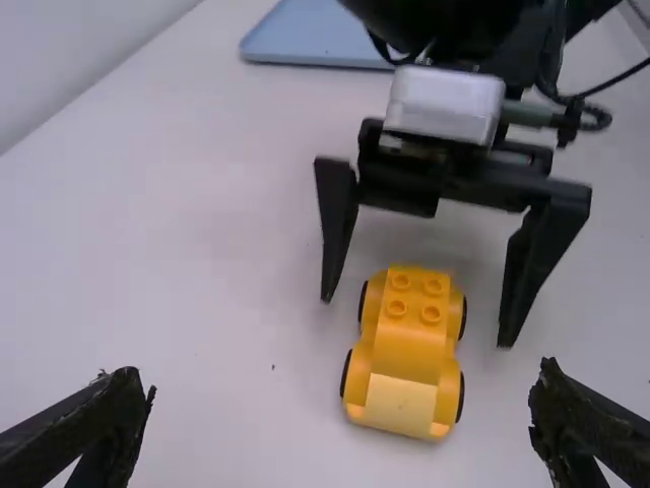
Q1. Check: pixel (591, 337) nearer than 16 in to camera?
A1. Yes.

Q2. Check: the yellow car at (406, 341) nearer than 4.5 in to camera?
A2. No.

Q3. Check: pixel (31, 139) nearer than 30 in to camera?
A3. Yes.

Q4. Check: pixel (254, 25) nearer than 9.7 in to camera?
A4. No.

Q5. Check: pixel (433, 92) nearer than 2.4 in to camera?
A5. No.

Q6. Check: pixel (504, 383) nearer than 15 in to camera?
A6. Yes.

